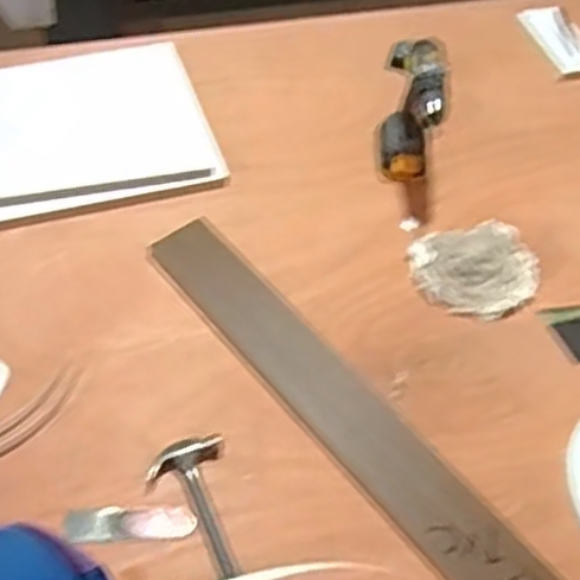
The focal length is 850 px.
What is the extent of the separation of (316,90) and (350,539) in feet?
2.682

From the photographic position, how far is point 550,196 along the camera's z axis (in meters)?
1.442

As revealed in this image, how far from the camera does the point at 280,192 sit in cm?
137.6

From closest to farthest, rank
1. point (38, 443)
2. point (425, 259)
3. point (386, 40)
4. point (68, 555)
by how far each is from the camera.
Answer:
point (68, 555)
point (38, 443)
point (425, 259)
point (386, 40)

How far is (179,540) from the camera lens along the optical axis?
1.041 m

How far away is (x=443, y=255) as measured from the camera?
4.348 ft

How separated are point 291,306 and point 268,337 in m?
0.055

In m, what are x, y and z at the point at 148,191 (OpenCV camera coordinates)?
(-0.228, -0.159, 1.330)

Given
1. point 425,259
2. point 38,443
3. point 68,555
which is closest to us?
point 68,555

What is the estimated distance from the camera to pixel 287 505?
1.086 meters

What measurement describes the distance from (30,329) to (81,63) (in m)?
0.538

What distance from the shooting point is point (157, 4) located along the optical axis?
202.9 centimetres

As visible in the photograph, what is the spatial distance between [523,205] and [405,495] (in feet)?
1.799

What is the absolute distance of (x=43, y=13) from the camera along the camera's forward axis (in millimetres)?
1920

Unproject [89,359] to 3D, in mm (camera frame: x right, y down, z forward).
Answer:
(-276, 94, 1143)

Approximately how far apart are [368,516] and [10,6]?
143.2cm

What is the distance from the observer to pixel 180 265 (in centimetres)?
126.0

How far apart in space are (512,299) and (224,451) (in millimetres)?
491

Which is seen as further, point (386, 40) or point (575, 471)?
point (386, 40)

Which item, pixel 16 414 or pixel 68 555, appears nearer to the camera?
pixel 68 555

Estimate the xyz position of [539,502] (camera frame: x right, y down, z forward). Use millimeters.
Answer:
(302, 259, 1136)

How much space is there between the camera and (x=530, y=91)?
1561mm
